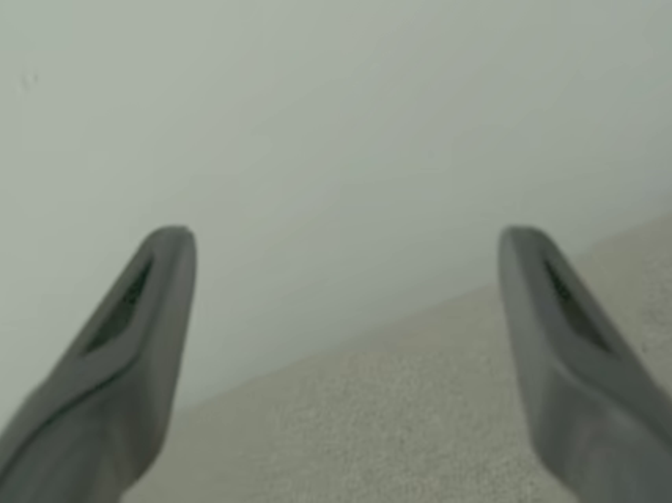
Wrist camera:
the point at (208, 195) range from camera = 65.3 cm.
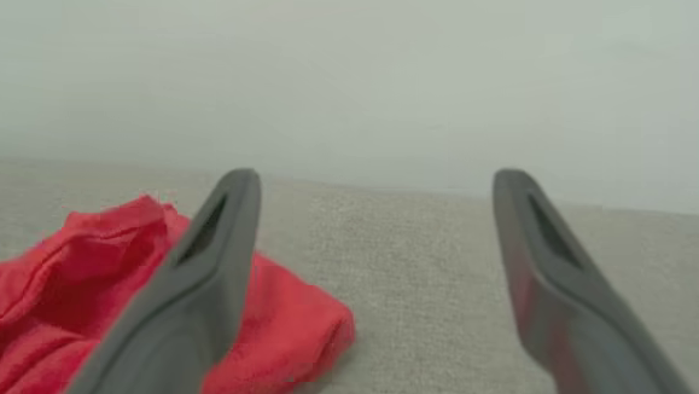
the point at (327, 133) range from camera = 59.0 cm.
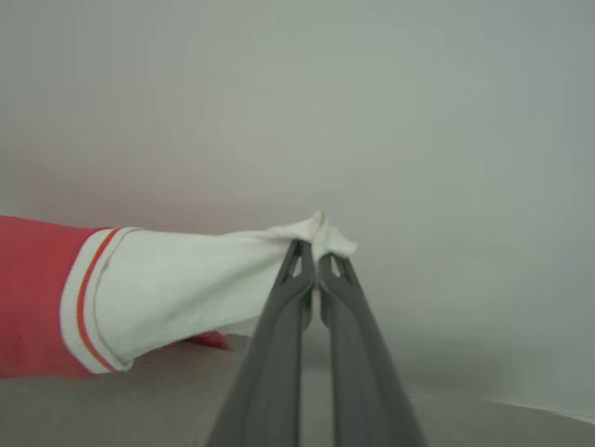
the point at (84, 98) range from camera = 26.5 cm.
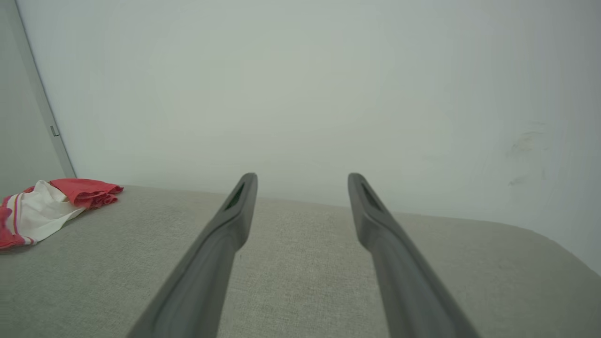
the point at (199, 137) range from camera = 66.6 cm.
